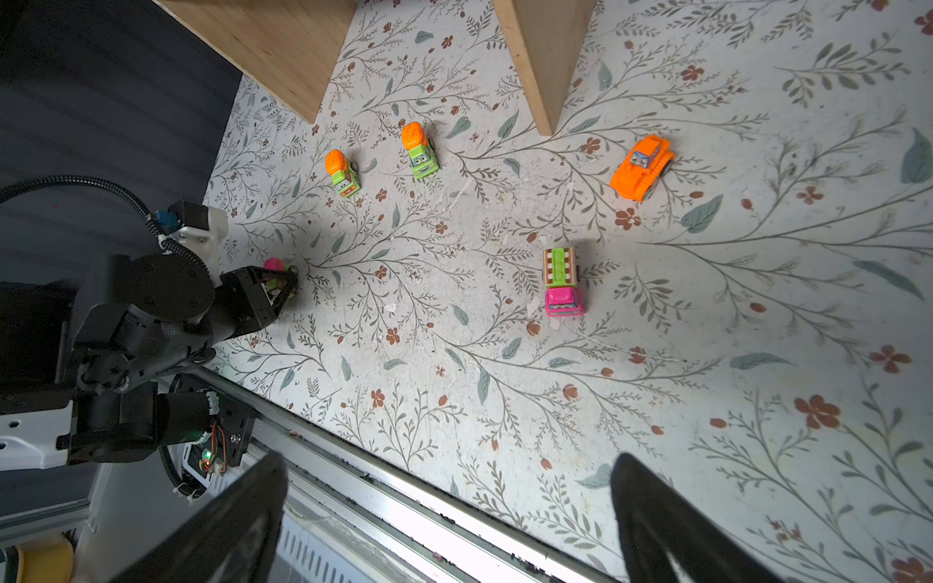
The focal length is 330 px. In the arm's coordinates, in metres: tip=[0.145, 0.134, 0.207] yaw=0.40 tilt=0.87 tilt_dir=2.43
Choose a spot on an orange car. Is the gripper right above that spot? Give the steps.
Orange car: pixel (649, 156)
Spot straight below the gripper: (563, 415)
Offset right in the image ~ 0.086 m
Offset up in the image ~ 0.176 m
Image right, in the arm's axes = (cos(yaw), sin(yaw)) = (cos(0.40), sin(0.40)) = (0.921, 0.389)
Image up, in the arm's axes = (-sin(yaw), cos(yaw)) = (-0.389, 0.921)
Move = offset right * image right + offset up * image up = 0.086 * (0.921, 0.389) + 0.176 * (-0.389, 0.921) = (0.011, 0.196) m
Target = tip + move = (0.145, 0.134) + (0.011, 0.196) = (0.156, 0.330) m
Length of the move = sqrt(0.011**2 + 0.196**2) = 0.196 m
Lined up (within 0.02 m)? 0.196 >= 0.02, so no
